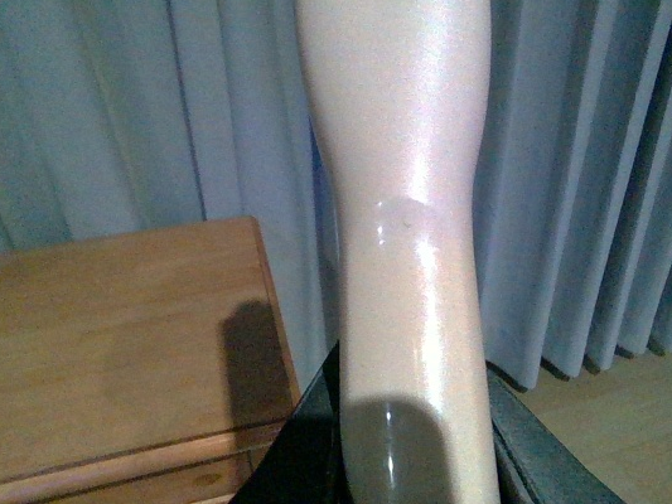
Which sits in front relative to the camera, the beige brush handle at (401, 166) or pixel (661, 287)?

The beige brush handle at (401, 166)

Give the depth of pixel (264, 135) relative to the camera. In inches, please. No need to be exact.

About 29 in

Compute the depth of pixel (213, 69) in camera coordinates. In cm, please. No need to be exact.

About 66 cm

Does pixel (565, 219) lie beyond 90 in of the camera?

No

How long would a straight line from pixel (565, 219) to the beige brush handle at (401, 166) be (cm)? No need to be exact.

About 93 cm

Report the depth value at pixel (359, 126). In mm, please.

About 84 mm

